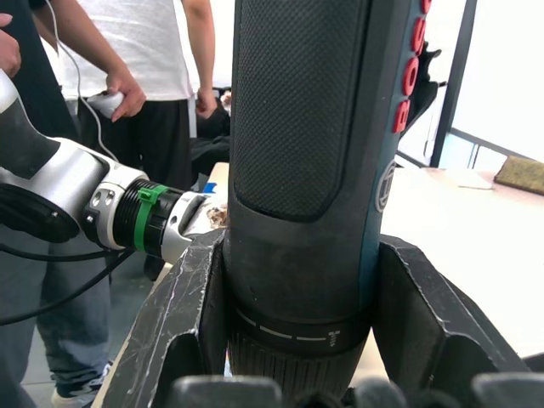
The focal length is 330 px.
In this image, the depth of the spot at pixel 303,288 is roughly 6.9 centimetres.
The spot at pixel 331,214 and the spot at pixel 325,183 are 0.6 centimetres apart.
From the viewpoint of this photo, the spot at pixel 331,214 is 6.3 centimetres away.
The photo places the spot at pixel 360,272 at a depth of 7.2 centimetres.
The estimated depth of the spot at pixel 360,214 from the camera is 6.5 centimetres.
